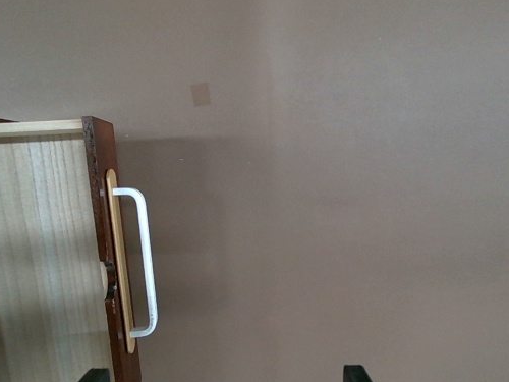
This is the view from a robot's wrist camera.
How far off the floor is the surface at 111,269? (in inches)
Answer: It's 6.8 inches up.
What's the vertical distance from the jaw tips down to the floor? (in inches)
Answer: The tips are 16.7 inches up.
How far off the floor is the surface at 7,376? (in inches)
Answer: Its height is 5.7 inches.
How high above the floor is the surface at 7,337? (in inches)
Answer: It's 5.7 inches up.
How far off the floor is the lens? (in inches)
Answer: The camera is at 22.7 inches.
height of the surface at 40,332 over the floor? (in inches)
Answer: Its height is 5.6 inches.
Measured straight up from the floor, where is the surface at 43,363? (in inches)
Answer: Its height is 5.6 inches.
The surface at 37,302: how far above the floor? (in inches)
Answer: Its height is 5.6 inches.
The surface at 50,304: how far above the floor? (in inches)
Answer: It's 5.6 inches up.
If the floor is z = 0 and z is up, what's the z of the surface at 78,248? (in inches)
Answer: Its height is 5.5 inches.
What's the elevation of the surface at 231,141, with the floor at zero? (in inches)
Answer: Its height is 0.0 inches.
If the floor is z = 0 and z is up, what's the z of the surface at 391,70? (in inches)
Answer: It's 0.0 inches up.
